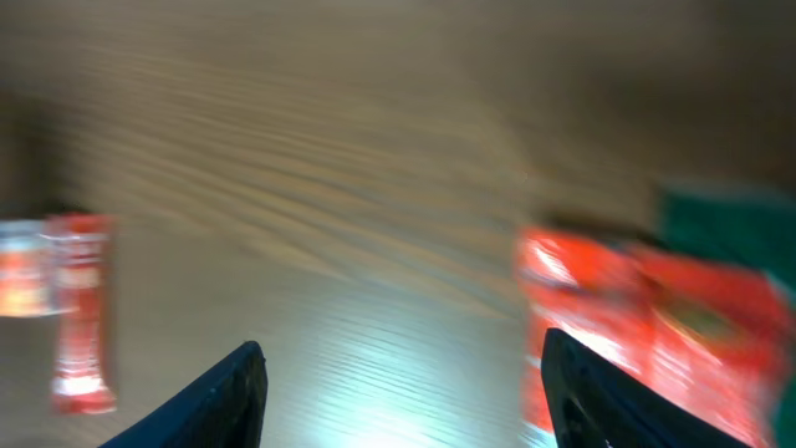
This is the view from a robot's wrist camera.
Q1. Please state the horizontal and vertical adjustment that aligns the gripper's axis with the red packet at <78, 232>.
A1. 25.6 cm left, then 7.0 cm down

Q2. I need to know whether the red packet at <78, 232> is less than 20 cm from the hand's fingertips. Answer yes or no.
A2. No

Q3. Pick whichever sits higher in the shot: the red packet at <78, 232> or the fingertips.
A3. The red packet at <78, 232>

